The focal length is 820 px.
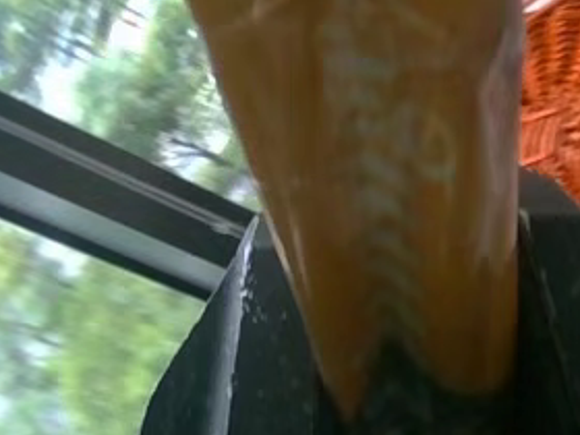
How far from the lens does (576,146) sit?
0.370 meters

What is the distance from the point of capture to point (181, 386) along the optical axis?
2.45 inches

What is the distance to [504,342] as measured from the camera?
6.3cm

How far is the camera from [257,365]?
2.42 inches

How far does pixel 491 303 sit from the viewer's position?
6.1cm

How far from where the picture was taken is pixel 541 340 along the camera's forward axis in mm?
61

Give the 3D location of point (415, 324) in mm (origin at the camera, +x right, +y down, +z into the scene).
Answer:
(9, 8, 60)

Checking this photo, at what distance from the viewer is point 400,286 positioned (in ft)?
0.191

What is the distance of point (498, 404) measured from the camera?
65 mm

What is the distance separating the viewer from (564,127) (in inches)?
14.98

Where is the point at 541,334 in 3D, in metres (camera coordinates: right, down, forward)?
(0.019, 0.009, 0.062)
